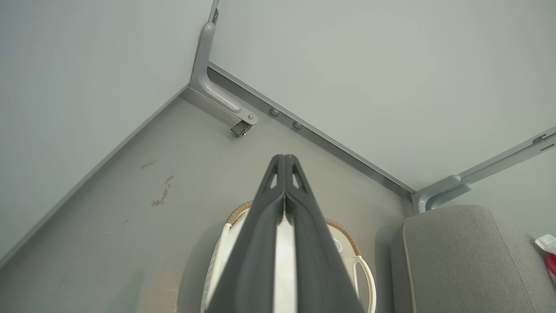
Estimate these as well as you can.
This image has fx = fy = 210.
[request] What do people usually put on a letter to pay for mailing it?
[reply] A postage stamp
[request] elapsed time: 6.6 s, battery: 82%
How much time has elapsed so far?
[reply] 6.6 s
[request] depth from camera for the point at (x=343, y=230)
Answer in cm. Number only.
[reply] 46.4
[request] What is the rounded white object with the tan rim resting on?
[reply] The grey floor
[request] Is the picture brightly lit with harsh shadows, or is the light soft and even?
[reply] Soft and even
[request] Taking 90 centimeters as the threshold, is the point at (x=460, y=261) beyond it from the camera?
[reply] nope
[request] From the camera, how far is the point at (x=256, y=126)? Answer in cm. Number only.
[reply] 71.9
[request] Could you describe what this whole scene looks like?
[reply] The camera looks down past a dark grey gripper at a grey floor bordered by pale panels with metal brackets. A rounded white object with a tan rim sits beneath the gripper, and a grey fabric-covered piece is at the lower right. There are a few reddish marks on the floor at the left, and a bit of red shows at the right edge.
